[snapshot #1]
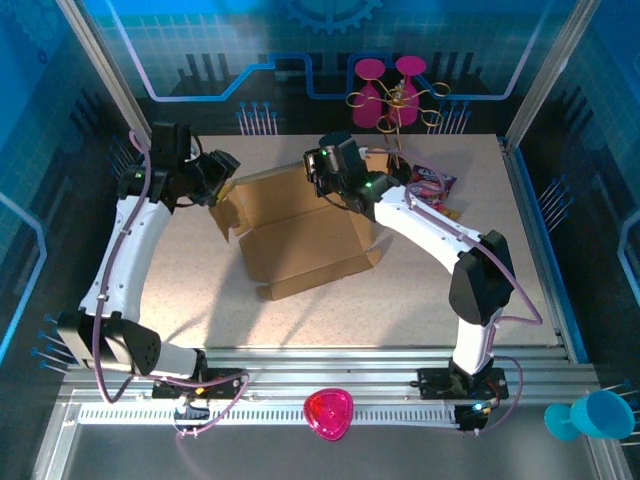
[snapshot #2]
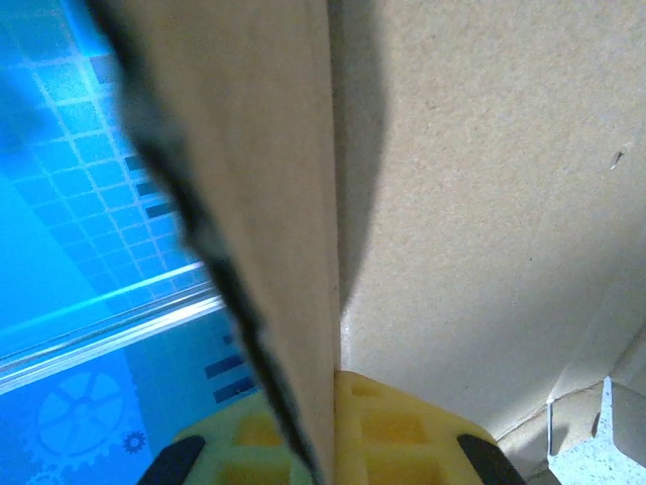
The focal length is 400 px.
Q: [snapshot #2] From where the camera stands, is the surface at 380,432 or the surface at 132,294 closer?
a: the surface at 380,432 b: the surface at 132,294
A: a: the surface at 380,432
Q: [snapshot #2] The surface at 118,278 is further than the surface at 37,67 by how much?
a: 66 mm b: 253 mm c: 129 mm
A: b: 253 mm
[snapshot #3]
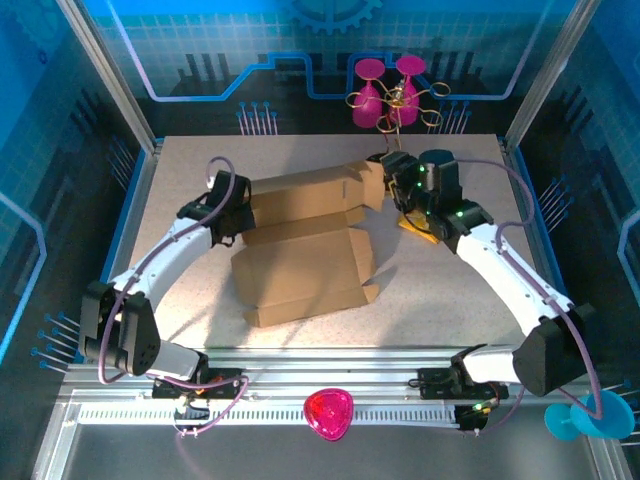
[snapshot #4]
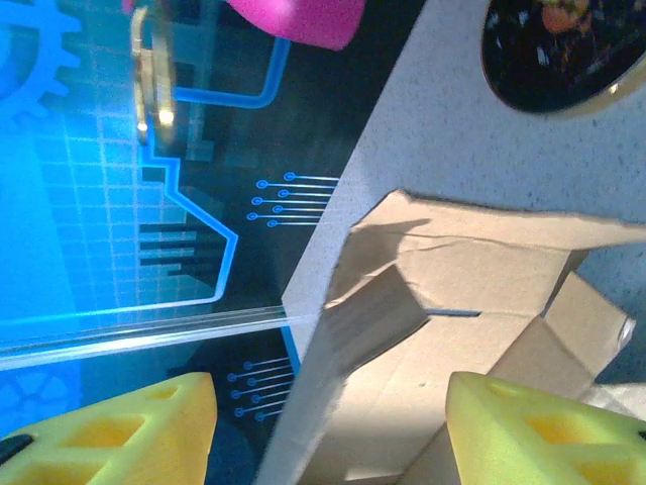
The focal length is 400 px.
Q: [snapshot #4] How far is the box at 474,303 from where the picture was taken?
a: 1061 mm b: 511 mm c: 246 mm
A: c: 246 mm
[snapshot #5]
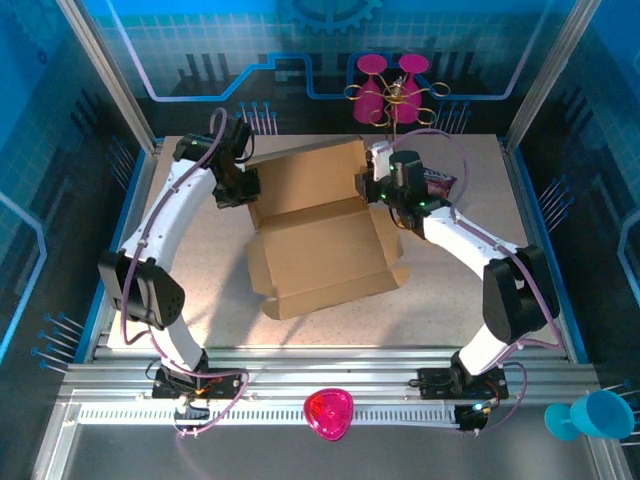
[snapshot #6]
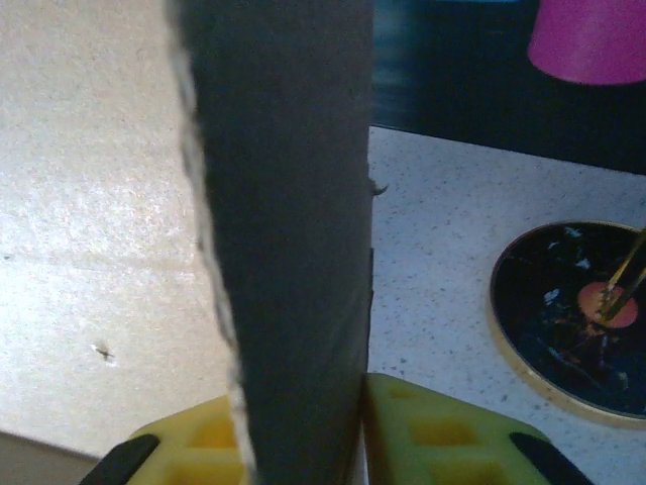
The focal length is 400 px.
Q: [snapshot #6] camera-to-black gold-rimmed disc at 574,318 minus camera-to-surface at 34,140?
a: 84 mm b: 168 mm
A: b: 168 mm
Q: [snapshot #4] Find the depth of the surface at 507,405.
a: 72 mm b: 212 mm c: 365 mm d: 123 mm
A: a: 72 mm
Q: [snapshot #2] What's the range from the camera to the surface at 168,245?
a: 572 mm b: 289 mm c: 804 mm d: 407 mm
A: a: 572 mm
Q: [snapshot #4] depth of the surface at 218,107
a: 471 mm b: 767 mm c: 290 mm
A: a: 471 mm
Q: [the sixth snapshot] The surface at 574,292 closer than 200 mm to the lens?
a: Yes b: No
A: b: No
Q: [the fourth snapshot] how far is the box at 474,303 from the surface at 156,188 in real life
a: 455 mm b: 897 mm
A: a: 455 mm
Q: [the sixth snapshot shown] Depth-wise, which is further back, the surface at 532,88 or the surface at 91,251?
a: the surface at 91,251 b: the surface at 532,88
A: b: the surface at 532,88
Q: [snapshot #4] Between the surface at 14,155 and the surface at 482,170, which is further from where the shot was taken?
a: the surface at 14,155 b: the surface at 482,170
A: a: the surface at 14,155
